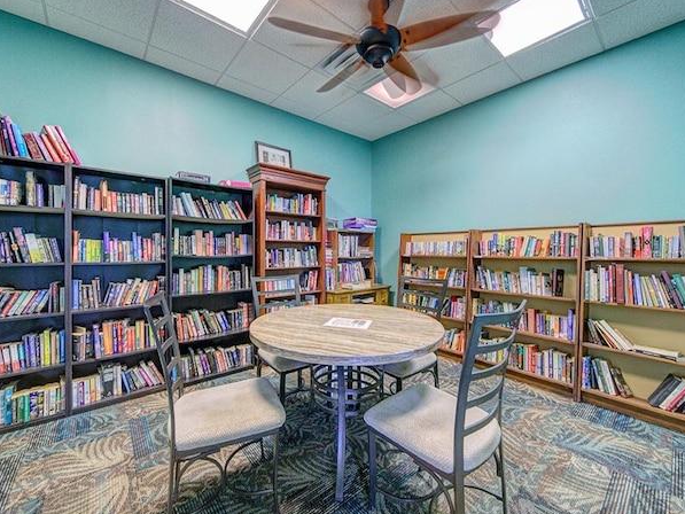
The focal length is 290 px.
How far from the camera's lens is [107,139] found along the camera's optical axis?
8.28 feet

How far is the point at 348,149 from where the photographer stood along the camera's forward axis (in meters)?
4.29

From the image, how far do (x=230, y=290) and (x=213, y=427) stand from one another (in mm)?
1780

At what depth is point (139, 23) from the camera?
222cm

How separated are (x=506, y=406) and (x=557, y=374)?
24.4 inches

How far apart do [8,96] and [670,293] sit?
5.05 m

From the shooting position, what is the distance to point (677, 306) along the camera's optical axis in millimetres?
2071

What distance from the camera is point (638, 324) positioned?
234 centimetres

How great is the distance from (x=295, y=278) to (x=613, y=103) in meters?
3.08

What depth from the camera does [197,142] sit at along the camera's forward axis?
300cm

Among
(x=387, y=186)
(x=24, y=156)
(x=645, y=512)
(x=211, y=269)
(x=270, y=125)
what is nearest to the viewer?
(x=645, y=512)

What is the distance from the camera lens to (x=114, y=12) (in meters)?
2.11

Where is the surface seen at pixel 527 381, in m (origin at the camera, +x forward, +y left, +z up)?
(2.78, -1.75, -1.17)

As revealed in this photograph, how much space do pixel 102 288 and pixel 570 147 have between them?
4356 millimetres

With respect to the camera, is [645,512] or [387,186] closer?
[645,512]

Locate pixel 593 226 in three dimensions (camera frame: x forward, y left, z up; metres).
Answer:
(2.50, -2.15, 0.26)

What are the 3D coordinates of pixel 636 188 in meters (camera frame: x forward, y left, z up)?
(2.37, -2.38, 0.56)

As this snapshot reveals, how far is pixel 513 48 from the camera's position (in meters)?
2.50

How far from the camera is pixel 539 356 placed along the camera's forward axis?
8.77 feet

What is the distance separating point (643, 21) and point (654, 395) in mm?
2772

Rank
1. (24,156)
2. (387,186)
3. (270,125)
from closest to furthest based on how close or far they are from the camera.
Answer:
(24,156) → (270,125) → (387,186)

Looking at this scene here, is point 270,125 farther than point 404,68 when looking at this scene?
Yes

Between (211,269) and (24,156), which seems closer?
(24,156)
